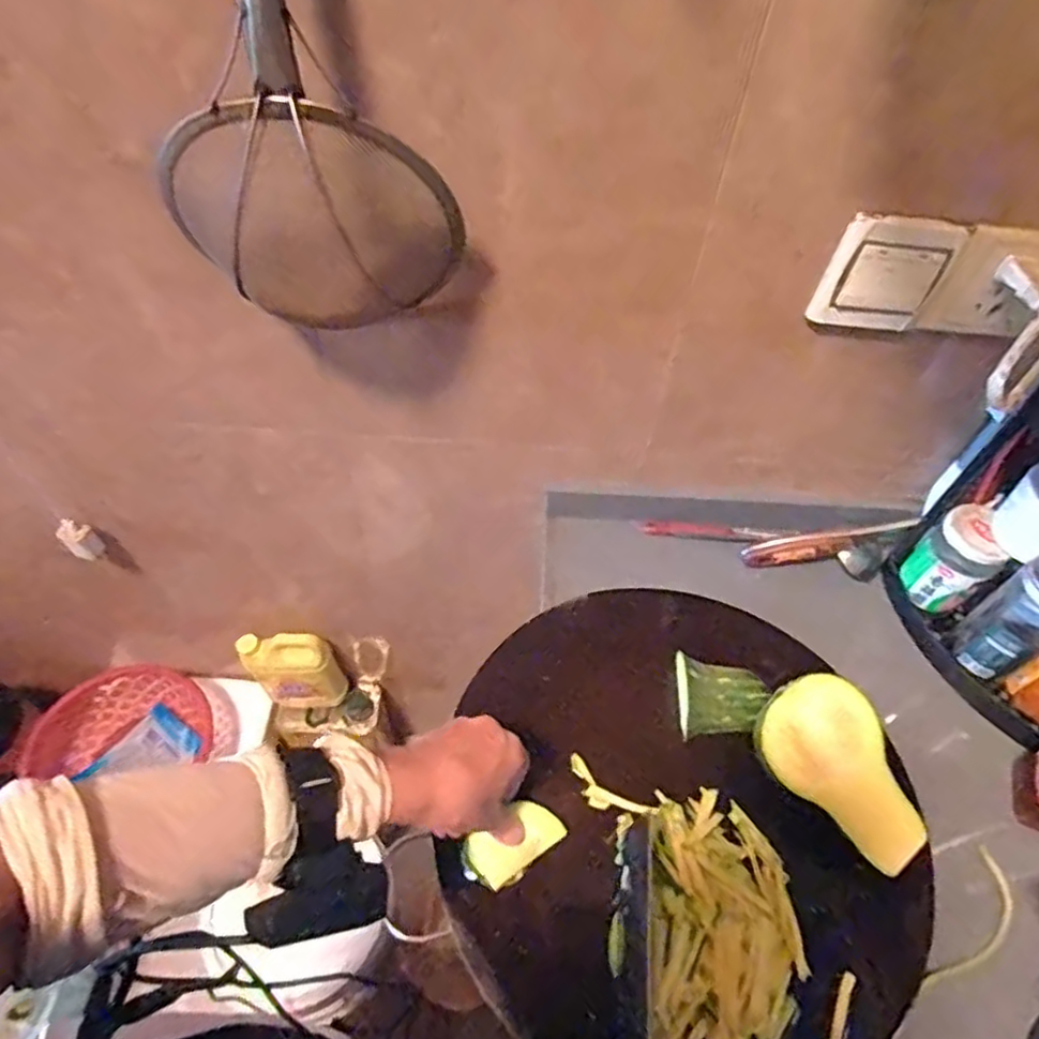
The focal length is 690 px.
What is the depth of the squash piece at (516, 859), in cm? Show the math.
Edge pixels: (466, 877), (553, 813)
Actual span ≈ 8.0 cm
Span in the image = √((553 − 466)² + (877 − 813)²) = 108 px
Depth = focal length × actual span ÷ span in the image = 690 × 8.0 ÷ 108 = 51.1 cm
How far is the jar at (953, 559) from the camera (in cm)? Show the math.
Edge pixels: (902, 586), (993, 512)
Actual span ≈ 11.0 cm
Span in the image = √((993 − 902)² + (586 − 512)²) = 117 px
Depth = focal length × actual span ÷ span in the image = 690 × 11.0 ÷ 117 = 64.9 cm
